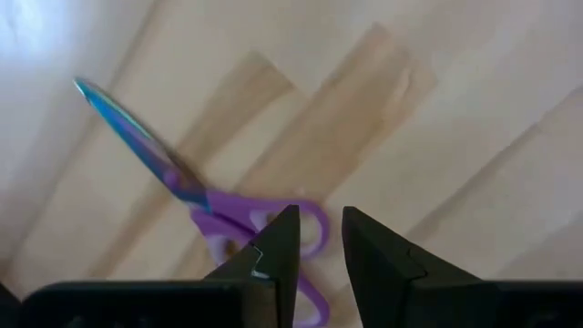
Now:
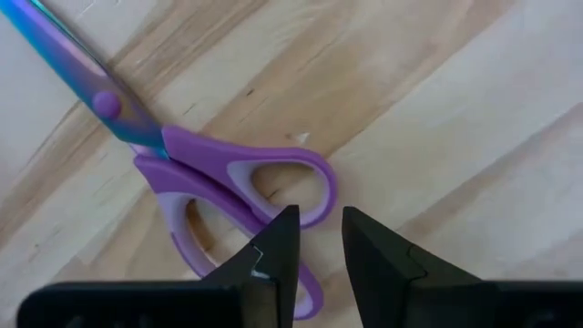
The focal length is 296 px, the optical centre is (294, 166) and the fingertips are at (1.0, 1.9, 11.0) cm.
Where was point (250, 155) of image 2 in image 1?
[265, 205]
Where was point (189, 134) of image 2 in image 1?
[224, 194]
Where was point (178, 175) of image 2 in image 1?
[219, 223]
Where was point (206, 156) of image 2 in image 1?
[235, 208]
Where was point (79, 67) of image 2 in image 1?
[155, 159]
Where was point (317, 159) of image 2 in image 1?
[310, 207]
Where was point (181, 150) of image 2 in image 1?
[219, 205]
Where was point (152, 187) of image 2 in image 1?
[202, 232]
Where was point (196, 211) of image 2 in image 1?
[232, 249]
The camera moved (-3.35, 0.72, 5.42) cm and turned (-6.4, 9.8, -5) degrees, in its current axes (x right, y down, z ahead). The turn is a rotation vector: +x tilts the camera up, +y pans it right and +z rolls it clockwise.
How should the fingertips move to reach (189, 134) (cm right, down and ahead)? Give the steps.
Match in image 1: (224, 194)
Lens distortion: small
Corrected for the turn = (224, 194) rotated by (6.4, -9.8, 5) degrees = (167, 153)
Disparity in x = 167 − 189 = -22 px
Pixels from centre = 167 − 294 = -127 px
Depth = (focal length × move right − pixels from centre × move ahead) / disparity = (296 × (-3.35) − (-127) × 5.42) / (-22) = (-991.6 − (-688.34)) / (-22) = -303.26 / (-22) = 13.8 cm
Right of the camera = (x − centre x) × depth / focal length = (189 − 294) × 13.8 / 296 = -4.9 cm
Down from the camera = (y − centre y) × depth / focal length = (134 − 166) × 13.8 / 296 = -1.5 cm
Offset = (right, down, depth) − fingertips = (-4.9, -1.5, 13.8) − (1.0, 1.9, 11.0) = (-5.9, -3.4, 2.8) cm
Between the fingers? no
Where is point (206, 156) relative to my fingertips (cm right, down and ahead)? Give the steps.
Match in image 1: (235, 208)
Lens distortion: small
Corrected for the turn = (235, 208) rotated by (6.4, -9.8, 5) degrees = (179, 168)
Disparity in x = 179 − 206 = -27 px
Pixels from centre = 179 − 294 = -115 px
Depth = (focal length × move right − pixels from centre × move ahead) / disparity = (296 × (-3.35) − (-115) × 5.42) / (-27) = (-991.6 − (-623.3)) / (-27) = -368.3 / (-27) = 13.6 cm
Right of the camera = (x − centre x) × depth / focal length = (206 − 294) × 13.6 / 296 = -4.0 cm
Down from the camera = (y − centre y) × depth / focal length = (156 − 166) × 13.6 / 296 = -0.5 cm
Offset = (right, down, depth) − fingertips = (-4.0, -0.5, 13.6) − (1.0, 1.9, 11.0) = (-5.0, -2.4, 2.6) cm
Between the fingers? no
